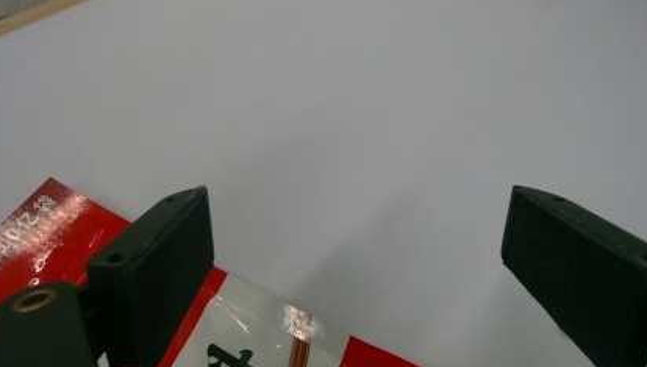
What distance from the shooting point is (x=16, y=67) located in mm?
252

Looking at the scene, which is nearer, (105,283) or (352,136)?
(105,283)

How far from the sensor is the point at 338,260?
151 mm

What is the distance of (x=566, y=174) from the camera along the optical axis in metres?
0.168

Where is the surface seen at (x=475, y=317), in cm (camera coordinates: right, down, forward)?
(6.0, 5.3, 13.4)

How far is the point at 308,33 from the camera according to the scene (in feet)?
0.826

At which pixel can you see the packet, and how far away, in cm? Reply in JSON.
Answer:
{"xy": [42, 236], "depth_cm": 14.9}

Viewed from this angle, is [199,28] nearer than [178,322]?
No

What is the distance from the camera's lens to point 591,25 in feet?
0.770

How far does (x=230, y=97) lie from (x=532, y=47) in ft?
0.662

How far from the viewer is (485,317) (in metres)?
0.133

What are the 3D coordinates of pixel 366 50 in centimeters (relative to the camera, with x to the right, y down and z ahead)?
(3.0, -9.2, 23.5)

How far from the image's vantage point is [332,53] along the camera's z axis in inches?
9.26

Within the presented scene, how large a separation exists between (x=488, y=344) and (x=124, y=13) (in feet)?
1.155

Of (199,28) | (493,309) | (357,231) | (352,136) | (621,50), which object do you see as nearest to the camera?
(493,309)

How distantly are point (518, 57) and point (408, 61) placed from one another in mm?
71

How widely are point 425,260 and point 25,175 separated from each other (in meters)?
0.223

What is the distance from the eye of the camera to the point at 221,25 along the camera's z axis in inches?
10.45
